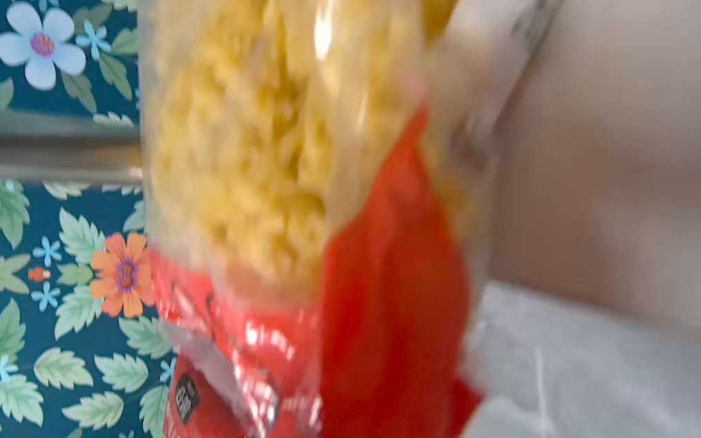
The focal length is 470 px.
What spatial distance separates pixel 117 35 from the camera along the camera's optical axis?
57.1 centimetres

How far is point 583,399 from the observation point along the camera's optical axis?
149 millimetres

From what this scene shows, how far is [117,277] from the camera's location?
587 mm

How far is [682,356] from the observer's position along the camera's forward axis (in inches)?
5.06

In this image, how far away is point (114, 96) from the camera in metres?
0.57

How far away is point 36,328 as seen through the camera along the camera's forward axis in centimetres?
54.0

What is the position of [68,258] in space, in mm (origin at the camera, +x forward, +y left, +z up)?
(555, 354, -46)

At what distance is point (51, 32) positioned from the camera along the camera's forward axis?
1.745 ft

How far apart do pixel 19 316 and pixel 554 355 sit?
1.973ft

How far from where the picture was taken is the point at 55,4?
53.2 cm

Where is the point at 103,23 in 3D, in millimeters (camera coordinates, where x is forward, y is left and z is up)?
(562, 308, 228)

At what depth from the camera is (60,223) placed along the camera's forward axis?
1.800 feet

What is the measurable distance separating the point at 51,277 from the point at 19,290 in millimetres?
37

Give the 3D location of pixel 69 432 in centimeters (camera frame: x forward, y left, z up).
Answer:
(56.5, 36.4, -25.9)
